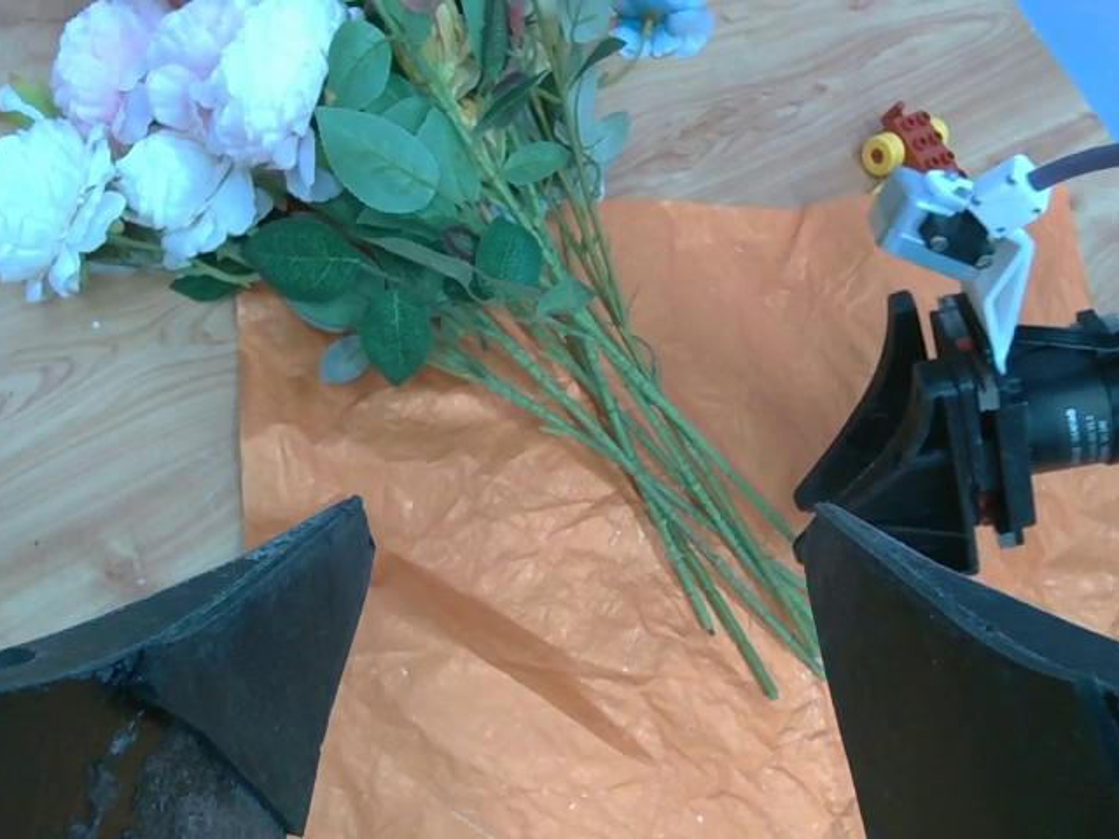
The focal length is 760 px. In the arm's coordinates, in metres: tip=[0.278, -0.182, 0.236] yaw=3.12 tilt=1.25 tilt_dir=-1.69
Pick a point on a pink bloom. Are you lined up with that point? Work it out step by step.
Pink bloom: pixel (98, 70)
Where the gripper would land if lowered vertically: (453, 616)
Gap right in the picture ≈ -0.168 m
Gap up in the picture ≈ 0.206 m
Picture right, in the arm's axes = (cos(yaw), sin(yaw)) = (cos(3.12), sin(3.12)) = (-1.000, 0.022)
Picture up, in the arm's axes = (-sin(yaw), cos(yaw)) = (-0.022, -1.000)
Move = gap right × picture right + gap up × picture up = -0.168 × (-1.000, 0.022) + 0.206 × (-0.022, -1.000) = (0.163, -0.210) m
New position = tip + move = (0.278, -0.182) + (0.163, -0.210) = (0.441, -0.392) m
Length of the move = √(0.163² + (-0.210)²) = 0.266 m
Lined up (within 0.02 m)? 0.266 ≥ 0.02, so no
